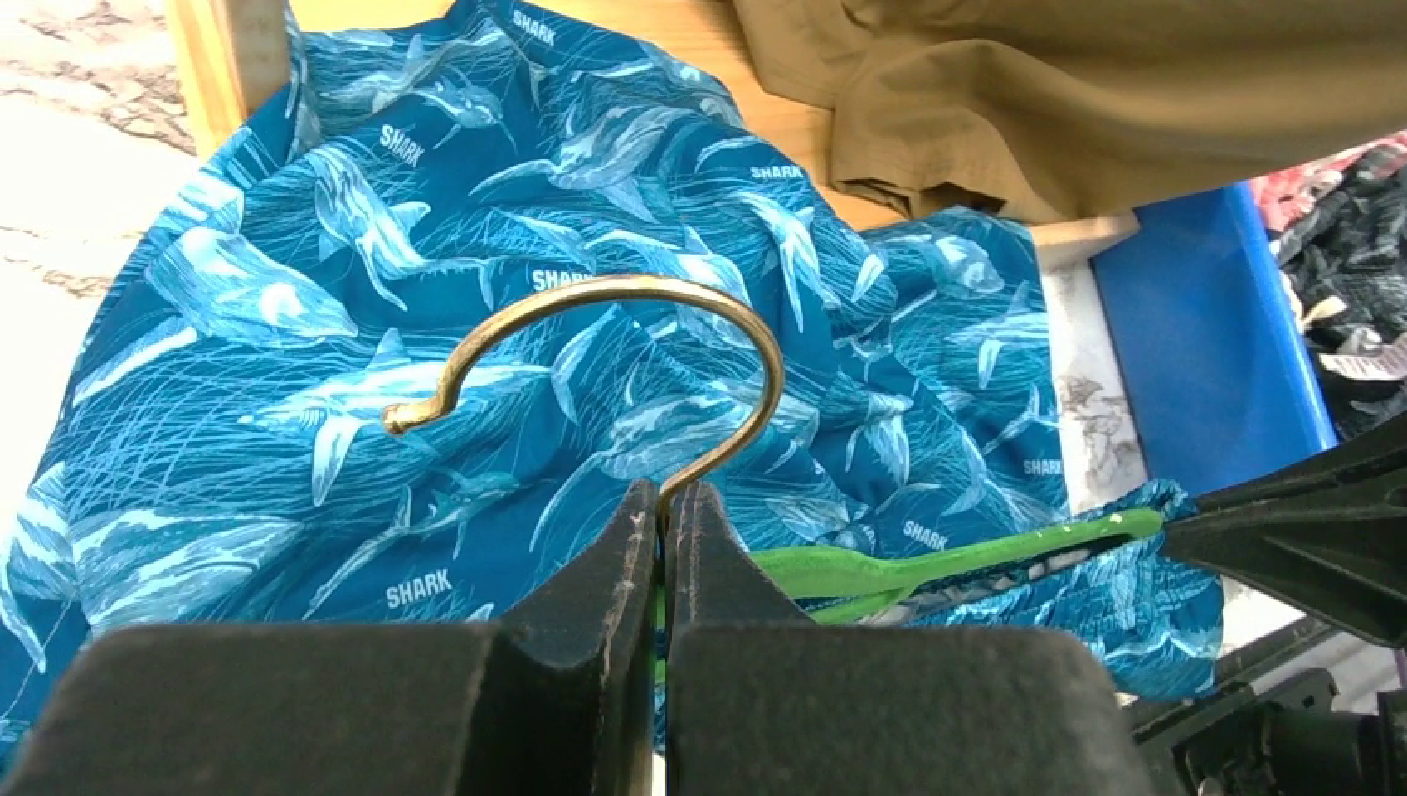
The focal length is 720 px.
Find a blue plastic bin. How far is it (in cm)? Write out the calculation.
Location: (1228, 410)
Edges: (1120, 369), (1289, 312)
Size in pixels = √((1289 - 1120)² + (369 - 312)²) = 178 px
Real size ≈ 12.1 cm
Depth = focal length × real size / size in pixels = 720 × 12.1 / 178 = 48.9 cm
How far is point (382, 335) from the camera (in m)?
0.256
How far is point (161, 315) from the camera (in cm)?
22.4
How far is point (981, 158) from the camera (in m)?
0.450
